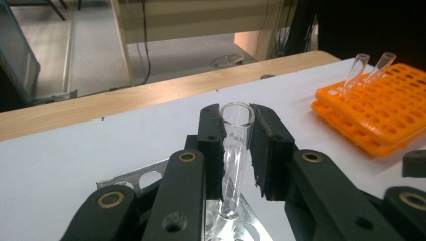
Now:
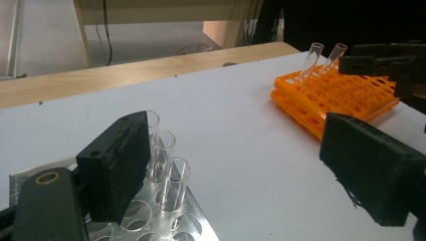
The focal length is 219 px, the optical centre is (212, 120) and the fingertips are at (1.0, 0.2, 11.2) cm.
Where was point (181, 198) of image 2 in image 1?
[236, 205]
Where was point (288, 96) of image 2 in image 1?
[331, 108]
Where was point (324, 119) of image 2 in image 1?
[371, 132]
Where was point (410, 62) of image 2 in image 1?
out of view
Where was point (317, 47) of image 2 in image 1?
[363, 59]
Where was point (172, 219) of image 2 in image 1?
[232, 226]
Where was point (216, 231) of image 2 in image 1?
[271, 234]
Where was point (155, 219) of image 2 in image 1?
[218, 225]
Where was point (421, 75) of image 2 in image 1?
out of view
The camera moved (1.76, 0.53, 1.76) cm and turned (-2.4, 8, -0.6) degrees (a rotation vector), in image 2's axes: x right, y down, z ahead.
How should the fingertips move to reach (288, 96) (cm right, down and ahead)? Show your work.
Same point in image 1: (331, 108)
Lens distortion: small
With the camera's turn undone = (331, 108) rotated by (2.4, -8, 0.6) degrees = (294, 101)
Disparity in x = 294 − 288 = 6 px, too small to triangulate
Depth by eye ≈ 32.7 cm
Right of the camera = (x − centre x) × depth ÷ focal length = (288 − 212) × 32.7 ÷ 219 = 11.3 cm
Down from the camera = (y − centre y) × depth ÷ focal length = (96 − 120) × 32.7 ÷ 219 = -3.6 cm
Offset = (right, down, depth) − fingertips = (11.3, -3.6, 32.7) − (1.0, 0.2, 11.2) = (10.3, -3.8, 21.5) cm
Would closing now pinch that exact spot? no
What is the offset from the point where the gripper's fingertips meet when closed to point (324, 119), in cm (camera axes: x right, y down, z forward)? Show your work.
Same point in image 1: (371, 132)
Lens distortion: small
With the camera's turn undone = (371, 132) rotated by (2.4, -8, 0.6) degrees = (328, 124)
Disparity in y = 124 − 119 = 5 px, too small to triangulate
Depth by eye ≈ 29.0 cm
Right of the camera = (x − centre x) × depth ÷ focal length = (324 − 212) × 29.0 ÷ 219 = 14.8 cm
Down from the camera = (y − centre y) × depth ÷ focal length = (119 − 120) × 29.0 ÷ 219 = -0.1 cm
Offset = (right, down, depth) − fingertips = (14.8, -0.1, 29.0) − (1.0, 0.2, 11.2) = (13.8, -0.3, 17.8) cm
Would closing now pinch that exact spot? no
